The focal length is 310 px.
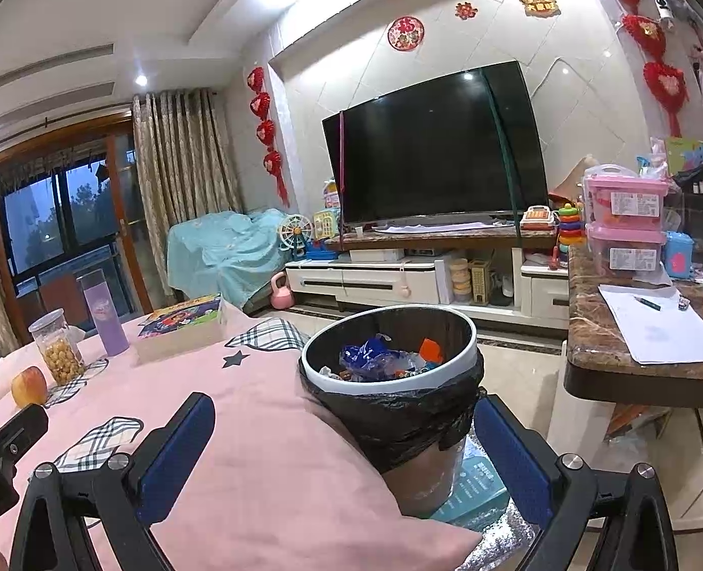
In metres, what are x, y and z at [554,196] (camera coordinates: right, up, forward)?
(0.851, 0.387, 1.074)

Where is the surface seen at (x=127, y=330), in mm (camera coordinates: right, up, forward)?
(-621, -113, 701)

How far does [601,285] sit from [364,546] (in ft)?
1.880

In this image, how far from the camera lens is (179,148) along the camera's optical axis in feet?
7.744

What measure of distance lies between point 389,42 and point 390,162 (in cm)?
81.3

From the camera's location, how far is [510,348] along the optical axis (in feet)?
3.639

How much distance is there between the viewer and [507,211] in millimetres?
1224

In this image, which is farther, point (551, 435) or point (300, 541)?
point (551, 435)

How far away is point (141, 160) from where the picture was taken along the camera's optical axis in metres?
2.096

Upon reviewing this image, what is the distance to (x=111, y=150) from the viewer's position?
6.696 feet

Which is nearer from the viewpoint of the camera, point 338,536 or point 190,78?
point 338,536

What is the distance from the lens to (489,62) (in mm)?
1141

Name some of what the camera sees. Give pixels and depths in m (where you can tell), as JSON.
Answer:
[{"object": "trash bin", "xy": [388, 392], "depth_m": 0.253}, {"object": "marble counter", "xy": [639, 362]}]

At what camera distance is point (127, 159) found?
7.091 feet

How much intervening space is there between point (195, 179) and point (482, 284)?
2.537 meters

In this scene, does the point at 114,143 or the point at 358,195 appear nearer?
the point at 358,195

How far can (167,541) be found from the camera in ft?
0.460

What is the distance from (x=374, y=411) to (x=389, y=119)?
60.62 inches
